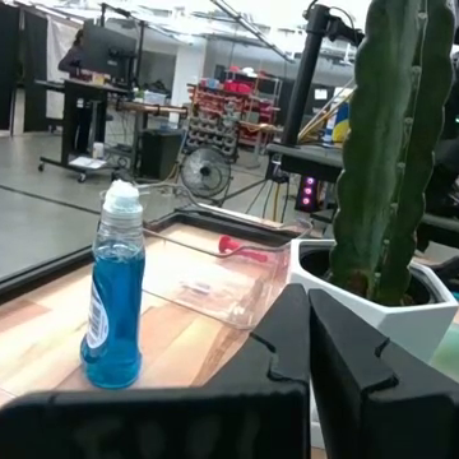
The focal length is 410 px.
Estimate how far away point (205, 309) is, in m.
0.47
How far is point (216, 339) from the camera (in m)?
0.42
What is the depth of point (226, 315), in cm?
46.3
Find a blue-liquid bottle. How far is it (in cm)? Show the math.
Location: (115, 296)
Edge pixels: (91, 283), (142, 285)
Size in the image = sqrt((142 - 91)**2 + (285 - 283)**2) = 51 px
True size ~ 3.7 cm
Distance from the camera = focal length * true size / size in the image = 410 * 3.7 / 51 = 29.7 cm
